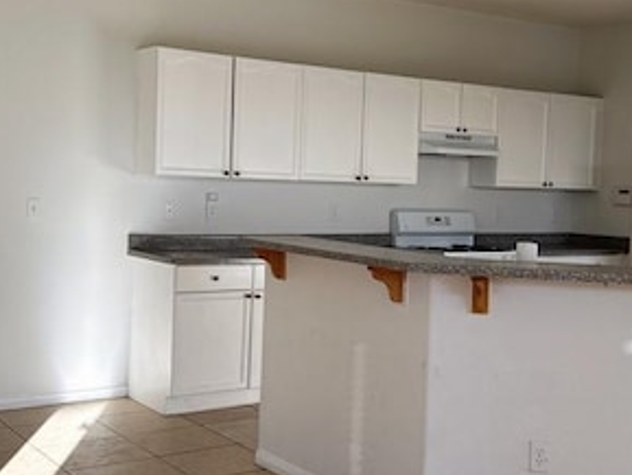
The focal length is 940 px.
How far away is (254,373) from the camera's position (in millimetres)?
5711

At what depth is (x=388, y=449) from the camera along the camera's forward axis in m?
3.71

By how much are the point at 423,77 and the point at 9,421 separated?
11.9ft

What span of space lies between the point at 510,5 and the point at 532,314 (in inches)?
156

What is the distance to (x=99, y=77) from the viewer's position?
5.62 meters

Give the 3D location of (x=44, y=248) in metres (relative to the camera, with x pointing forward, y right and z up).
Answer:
(5.52, -1.55, -0.06)

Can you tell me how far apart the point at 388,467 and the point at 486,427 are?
1.53 feet

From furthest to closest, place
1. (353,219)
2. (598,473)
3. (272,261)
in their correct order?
(353,219) > (272,261) > (598,473)

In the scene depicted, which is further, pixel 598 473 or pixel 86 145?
pixel 86 145

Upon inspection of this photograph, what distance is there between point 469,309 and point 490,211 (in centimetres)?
401

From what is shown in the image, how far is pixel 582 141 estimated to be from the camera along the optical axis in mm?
7413

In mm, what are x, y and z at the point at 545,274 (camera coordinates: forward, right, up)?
(3252, 802, -130)

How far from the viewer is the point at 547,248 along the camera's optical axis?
7.24 m

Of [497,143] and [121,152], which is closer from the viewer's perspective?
[121,152]

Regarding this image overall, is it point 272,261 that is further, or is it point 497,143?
point 497,143

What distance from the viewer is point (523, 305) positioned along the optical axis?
341 cm

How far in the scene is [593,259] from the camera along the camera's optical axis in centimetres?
706

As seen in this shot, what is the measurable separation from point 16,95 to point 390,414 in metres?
2.97

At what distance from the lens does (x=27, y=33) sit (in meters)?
5.37

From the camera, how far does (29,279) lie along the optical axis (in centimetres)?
549

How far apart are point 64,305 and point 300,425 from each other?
2.01 metres

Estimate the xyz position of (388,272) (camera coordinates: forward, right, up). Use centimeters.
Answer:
(354, 27, -13)

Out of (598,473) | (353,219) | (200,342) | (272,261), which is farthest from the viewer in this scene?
(353,219)
